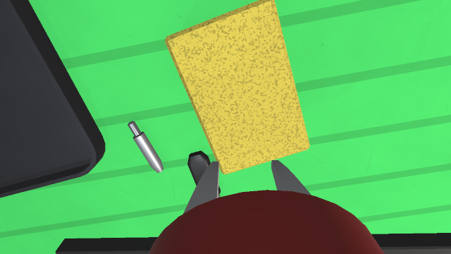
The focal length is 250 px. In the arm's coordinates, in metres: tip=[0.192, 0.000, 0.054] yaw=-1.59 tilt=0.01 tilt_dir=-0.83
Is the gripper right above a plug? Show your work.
Plug: pixel (146, 147)
Spot straight below the gripper: (244, 157)
Error right in the picture ~ -0.070 m
Error up in the picture ~ -0.009 m, after correcting for the viewing angle (in raw pixels, the point is above the landing spot)
Picture right, in the arm's axes = (cos(yaw), sin(yaw)) = (cos(-1.59), sin(-1.59)) = (-0.019, -1.000)
Picture up, in the arm's axes = (-sin(yaw), cos(yaw)) = (1.000, -0.019)
Move = error right * picture right + error up * picture up = -0.070 * (-0.019, -1.000) + (-0.009) * (1.000, -0.019) = (-0.008, 0.070) m
Target = tip + move = (0.192, 0.000) + (-0.008, 0.070) = (0.184, 0.070) m
Distance to move = sqrt((-0.008)**2 + 0.070**2) = 0.070 m
Lined up (within 0.02 m)? 0.070 >= 0.02, so no
